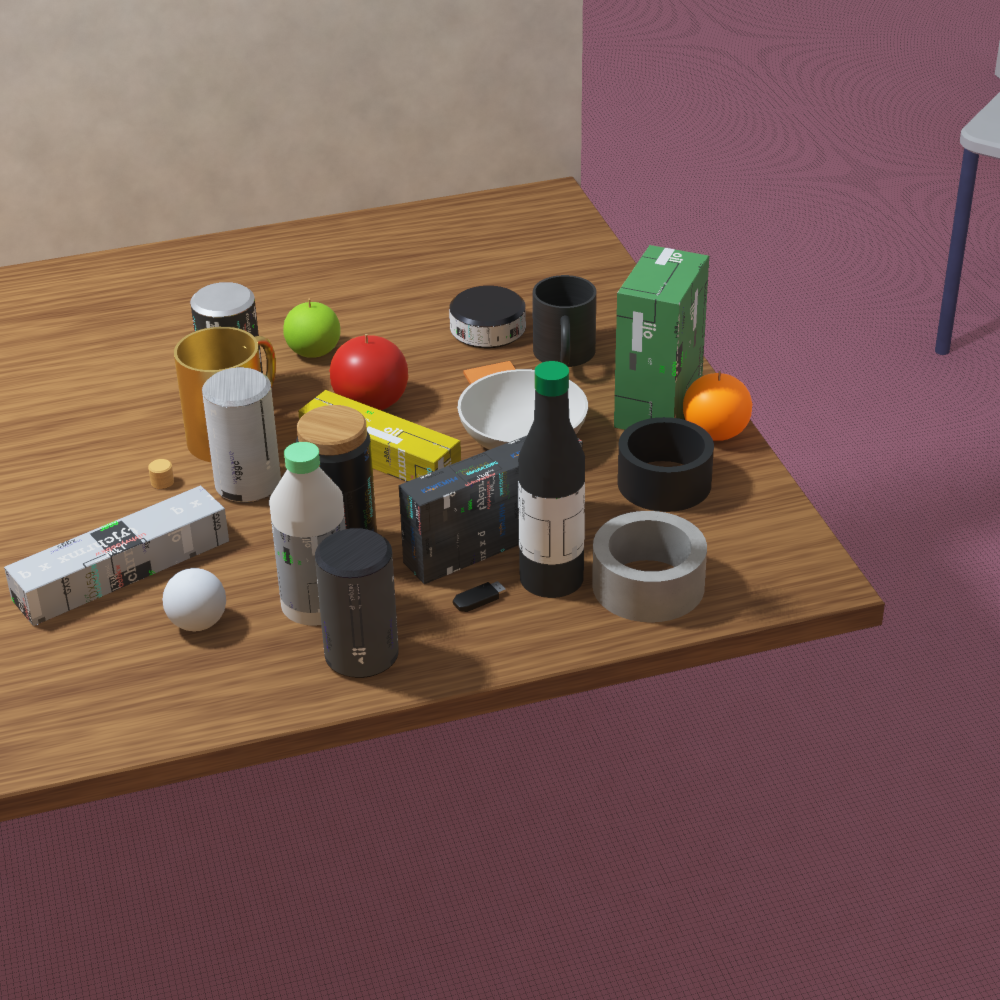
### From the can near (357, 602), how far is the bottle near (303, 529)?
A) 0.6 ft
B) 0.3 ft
B

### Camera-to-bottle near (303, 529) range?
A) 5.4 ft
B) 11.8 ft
A

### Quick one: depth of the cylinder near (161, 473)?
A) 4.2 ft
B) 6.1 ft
B

